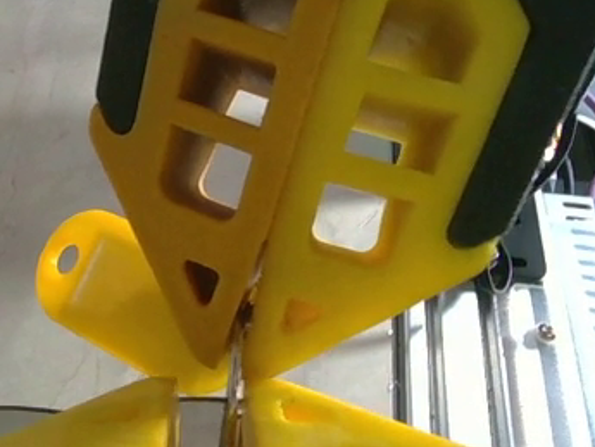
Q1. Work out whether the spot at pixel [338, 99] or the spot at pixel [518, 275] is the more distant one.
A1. the spot at pixel [518, 275]

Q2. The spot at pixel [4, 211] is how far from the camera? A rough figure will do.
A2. 415mm

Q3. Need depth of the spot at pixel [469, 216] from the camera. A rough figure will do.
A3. 79mm

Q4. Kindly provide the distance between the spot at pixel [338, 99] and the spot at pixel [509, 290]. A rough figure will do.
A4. 363mm

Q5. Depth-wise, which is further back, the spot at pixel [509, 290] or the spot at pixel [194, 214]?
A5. the spot at pixel [509, 290]

